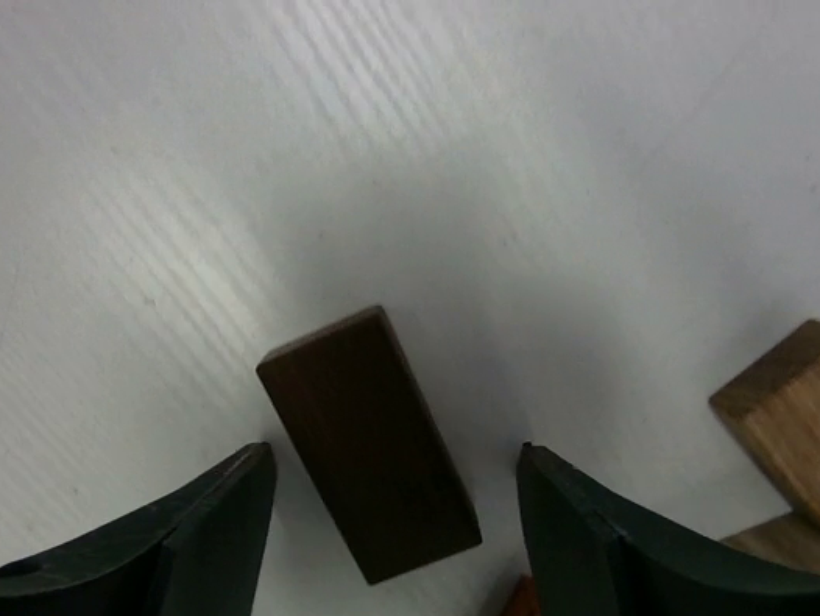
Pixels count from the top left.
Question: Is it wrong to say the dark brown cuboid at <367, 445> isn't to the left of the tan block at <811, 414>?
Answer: yes

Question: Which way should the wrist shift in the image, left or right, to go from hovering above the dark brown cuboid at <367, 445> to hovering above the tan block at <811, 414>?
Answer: right

